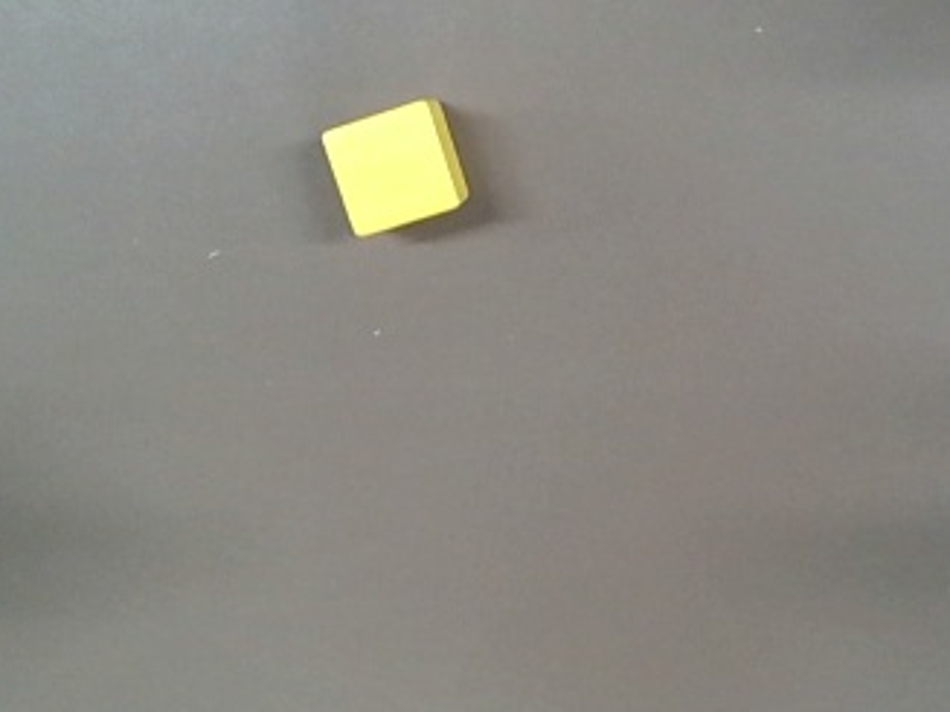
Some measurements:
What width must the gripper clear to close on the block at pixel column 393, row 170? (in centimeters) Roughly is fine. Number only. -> 6
